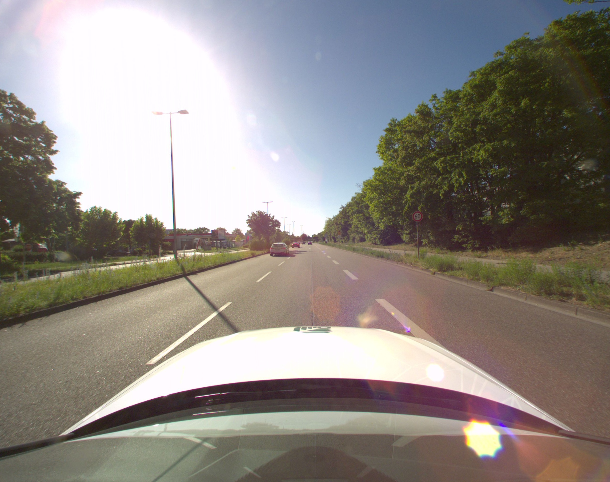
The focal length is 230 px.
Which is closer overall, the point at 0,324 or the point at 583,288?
the point at 0,324

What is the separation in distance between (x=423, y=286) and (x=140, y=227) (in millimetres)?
52563

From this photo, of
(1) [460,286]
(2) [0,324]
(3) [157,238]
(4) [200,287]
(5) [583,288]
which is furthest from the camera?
(3) [157,238]

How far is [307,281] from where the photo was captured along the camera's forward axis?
889cm

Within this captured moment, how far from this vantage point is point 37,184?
2049 cm

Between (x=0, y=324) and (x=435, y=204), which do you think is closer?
(x=0, y=324)

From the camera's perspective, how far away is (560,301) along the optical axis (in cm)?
480

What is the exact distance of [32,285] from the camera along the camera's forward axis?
23.1 feet

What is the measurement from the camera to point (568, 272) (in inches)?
234

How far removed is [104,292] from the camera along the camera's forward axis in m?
6.67

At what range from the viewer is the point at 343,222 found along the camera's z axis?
64683 millimetres

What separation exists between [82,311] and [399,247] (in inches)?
1030

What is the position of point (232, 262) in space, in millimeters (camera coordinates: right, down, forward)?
(-5793, 1710, 17313)

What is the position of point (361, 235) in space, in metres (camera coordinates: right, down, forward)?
(11.39, -0.85, 49.70)

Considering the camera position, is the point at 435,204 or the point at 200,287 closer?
the point at 200,287

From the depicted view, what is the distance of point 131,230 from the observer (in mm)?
45087

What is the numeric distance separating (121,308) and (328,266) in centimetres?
1028

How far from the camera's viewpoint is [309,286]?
25.7 ft

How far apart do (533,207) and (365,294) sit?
11.3 metres

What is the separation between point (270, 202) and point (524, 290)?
4668 cm

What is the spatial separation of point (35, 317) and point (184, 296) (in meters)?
2.87

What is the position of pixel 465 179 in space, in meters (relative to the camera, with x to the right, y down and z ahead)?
(8.88, -3.36, 12.98)

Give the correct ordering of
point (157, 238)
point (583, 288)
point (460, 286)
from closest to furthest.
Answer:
point (583, 288)
point (460, 286)
point (157, 238)
